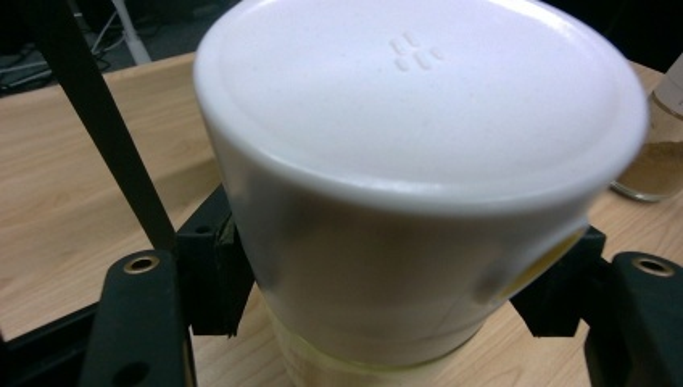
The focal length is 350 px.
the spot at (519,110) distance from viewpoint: 5.4 cm
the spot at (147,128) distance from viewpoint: 27.8 cm
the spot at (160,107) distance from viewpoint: 30.0 cm
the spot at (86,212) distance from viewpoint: 20.9 cm
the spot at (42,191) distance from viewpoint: 21.8 cm
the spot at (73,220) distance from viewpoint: 20.4 cm
